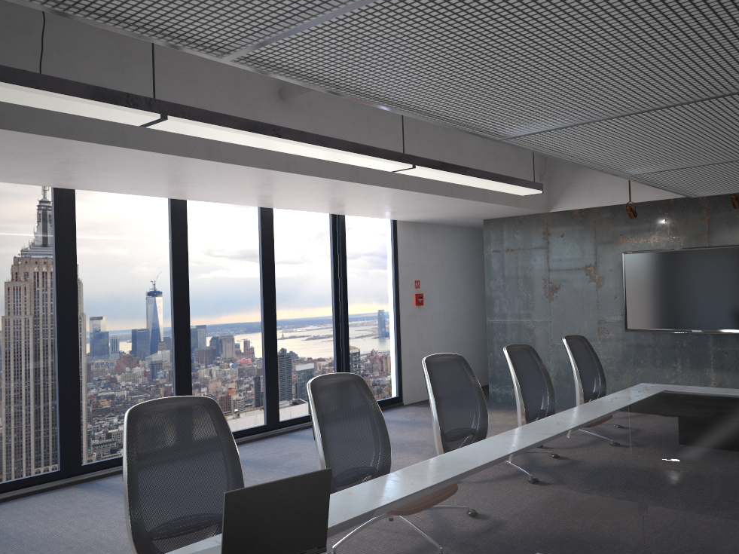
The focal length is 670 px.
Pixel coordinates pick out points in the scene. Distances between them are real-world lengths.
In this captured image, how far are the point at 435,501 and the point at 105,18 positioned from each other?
202 cm

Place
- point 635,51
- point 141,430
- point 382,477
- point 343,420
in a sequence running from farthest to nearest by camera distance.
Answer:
point 343,420
point 382,477
point 141,430
point 635,51

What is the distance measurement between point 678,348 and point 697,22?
651 cm

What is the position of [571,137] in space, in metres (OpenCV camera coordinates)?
(1.01, -0.70, 3.33)

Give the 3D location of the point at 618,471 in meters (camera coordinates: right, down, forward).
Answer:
(1.10, 0.86, 2.95)

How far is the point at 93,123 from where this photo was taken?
4.10m

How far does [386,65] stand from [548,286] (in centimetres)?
696

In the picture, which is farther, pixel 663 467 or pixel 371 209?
pixel 371 209

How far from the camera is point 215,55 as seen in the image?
2.00m

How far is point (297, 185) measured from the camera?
5891 mm

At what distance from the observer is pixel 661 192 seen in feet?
25.5

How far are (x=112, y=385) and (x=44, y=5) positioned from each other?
5.09 meters

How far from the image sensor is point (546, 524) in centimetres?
233

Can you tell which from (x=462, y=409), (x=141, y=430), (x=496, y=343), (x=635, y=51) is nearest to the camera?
(x=635, y=51)

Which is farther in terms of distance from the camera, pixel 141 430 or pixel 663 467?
pixel 663 467

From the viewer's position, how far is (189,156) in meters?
4.60

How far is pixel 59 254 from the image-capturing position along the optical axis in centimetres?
583

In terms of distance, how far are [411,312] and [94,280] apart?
15.1 ft

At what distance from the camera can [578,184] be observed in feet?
27.7

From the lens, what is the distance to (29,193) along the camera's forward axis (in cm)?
569

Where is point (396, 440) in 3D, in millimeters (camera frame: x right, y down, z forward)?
(287, 1728, 7056)

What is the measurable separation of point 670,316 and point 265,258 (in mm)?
4658

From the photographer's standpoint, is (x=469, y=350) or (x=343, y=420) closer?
(x=343, y=420)
